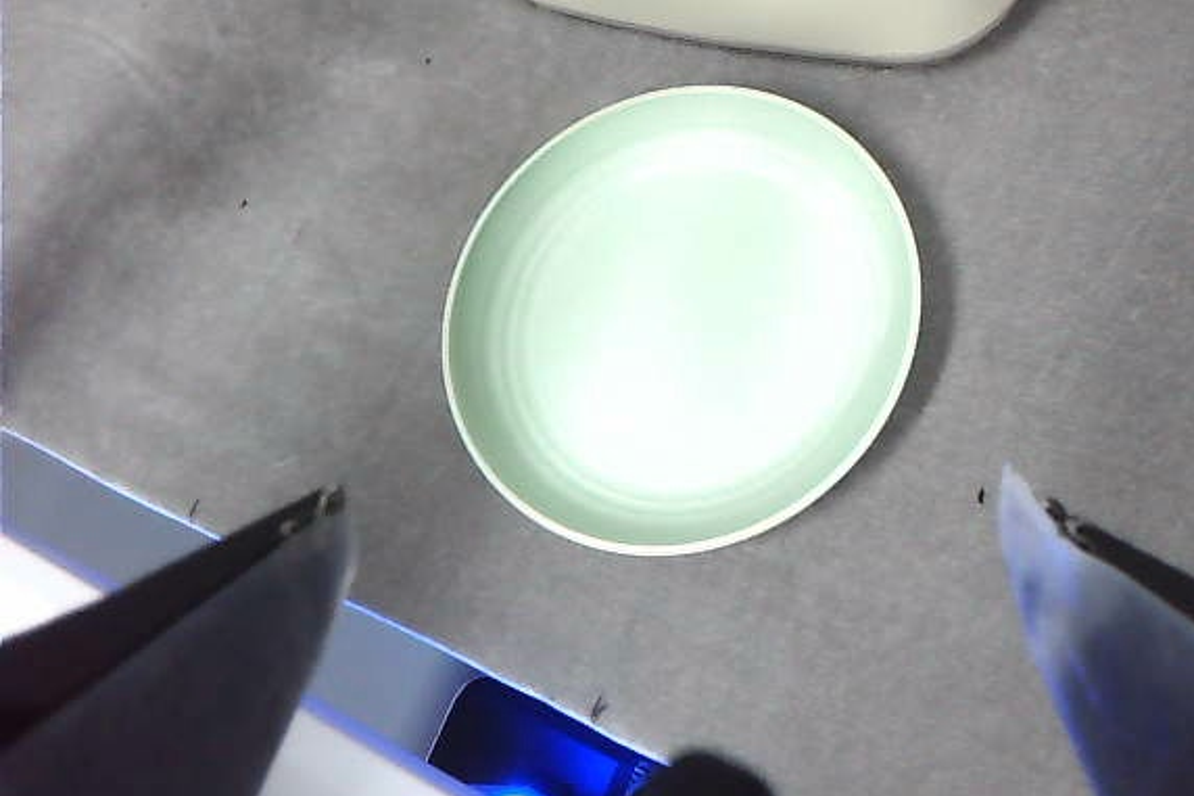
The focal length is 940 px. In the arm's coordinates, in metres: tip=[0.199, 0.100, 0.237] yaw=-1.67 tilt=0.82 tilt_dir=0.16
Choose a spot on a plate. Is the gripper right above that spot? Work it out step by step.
Plate: pixel (679, 312)
Going straight down, the gripper lands at: (844, 655)
Error right in the picture ≈ -0.060 m
Error up in the picture ≈ 0.136 m
Picture right, in the arm's axes = (cos(yaw), sin(yaw)) = (cos(-1.67), sin(-1.67)) = (-0.099, -0.995)
Picture up, in the arm's axes = (-sin(yaw), cos(yaw)) = (0.995, -0.099)
Move = error right × picture right + error up × picture up = -0.060 × (-0.099, -0.995) + 0.136 × (0.995, -0.099) = (0.141, 0.046) m
New position = tip + move = (0.199, 0.100) + (0.141, 0.046) = (0.340, 0.146) m
Distance to move = √(0.141² + 0.046²) = 0.148 m
Lined up (within 0.02 m)? 0.148 ≥ 0.02, so no
